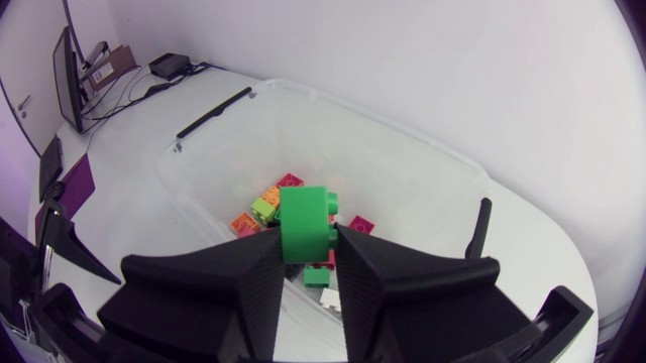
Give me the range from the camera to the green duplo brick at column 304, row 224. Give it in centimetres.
It's about 9.2 centimetres away.
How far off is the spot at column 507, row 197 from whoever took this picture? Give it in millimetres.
Approximately 351 millimetres.
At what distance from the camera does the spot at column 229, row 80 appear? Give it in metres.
The depth is 0.654 metres.
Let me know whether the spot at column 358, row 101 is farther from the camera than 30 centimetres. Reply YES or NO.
YES
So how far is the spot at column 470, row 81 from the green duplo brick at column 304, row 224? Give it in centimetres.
About 40.1 centimetres, straight-line.
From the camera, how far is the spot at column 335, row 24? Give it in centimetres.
40.3 centimetres from the camera.
